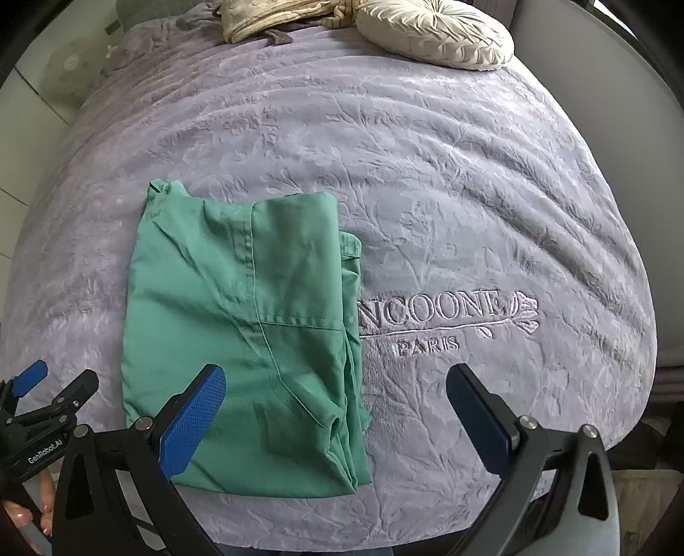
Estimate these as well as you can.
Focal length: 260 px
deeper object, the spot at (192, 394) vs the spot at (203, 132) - The spot at (203, 132).
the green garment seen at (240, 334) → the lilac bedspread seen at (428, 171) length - 268 millimeters.
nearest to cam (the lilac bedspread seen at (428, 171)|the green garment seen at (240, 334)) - The green garment.
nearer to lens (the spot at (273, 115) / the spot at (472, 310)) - The spot at (472, 310).
